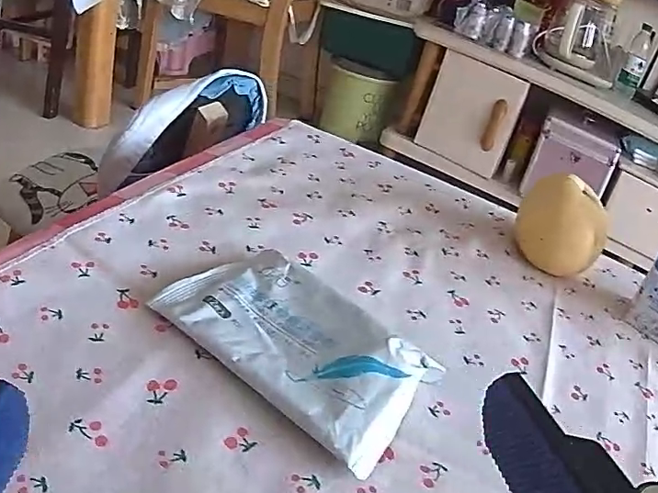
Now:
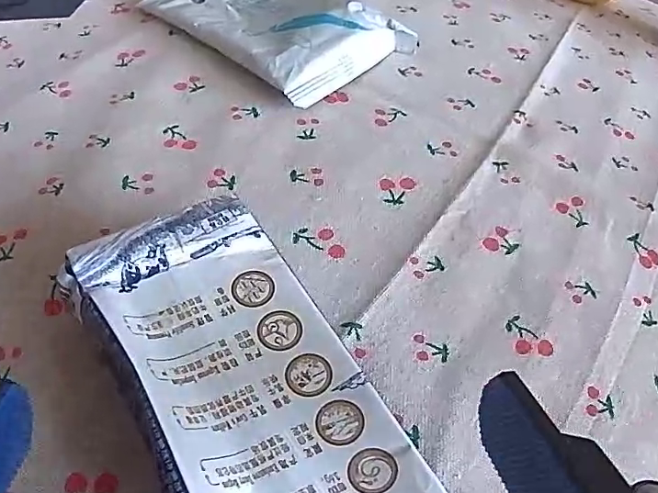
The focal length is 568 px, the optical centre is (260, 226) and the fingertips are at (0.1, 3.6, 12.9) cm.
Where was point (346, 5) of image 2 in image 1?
[386, 342]
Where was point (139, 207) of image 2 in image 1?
out of view
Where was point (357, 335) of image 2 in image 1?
out of view
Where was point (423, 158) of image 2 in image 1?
out of view
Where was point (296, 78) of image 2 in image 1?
[357, 448]
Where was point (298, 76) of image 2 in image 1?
[358, 446]
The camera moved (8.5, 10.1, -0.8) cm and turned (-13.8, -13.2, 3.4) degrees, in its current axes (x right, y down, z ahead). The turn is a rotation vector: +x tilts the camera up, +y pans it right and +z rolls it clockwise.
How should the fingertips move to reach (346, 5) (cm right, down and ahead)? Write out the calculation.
Match in image 1: (386, 342)
Lens distortion: too large to triangulate
Depth ≈ 27.2 cm
Right of the camera ≈ 4.4 cm
Down from the camera ≈ -11.3 cm
From the fingertips = (right, down, depth) − fingertips = (4.4, -11.3, 27.2) − (0.1, 3.6, 12.9) = (4.3, -14.9, 14.3) cm
Between the fingers? no
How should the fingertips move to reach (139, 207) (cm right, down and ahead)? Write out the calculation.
Match in image 1: out of view, so can't triangulate
Depth ≈ 20.5 cm
Right of the camera = (x − centre x) × depth ÷ focal length = (139 − 260) × 20.5 ÷ 568 = -4.4 cm
Down from the camera = (y − centre y) × depth ÷ focal length = (207 − 226) × 20.5 ÷ 568 = -0.7 cm
From the fingertips = (right, down, depth) − fingertips = (-4.4, -0.7, 20.5) − (0.1, 3.6, 12.9) = (-4.5, -4.3, 7.6) cm
Between the fingers? no
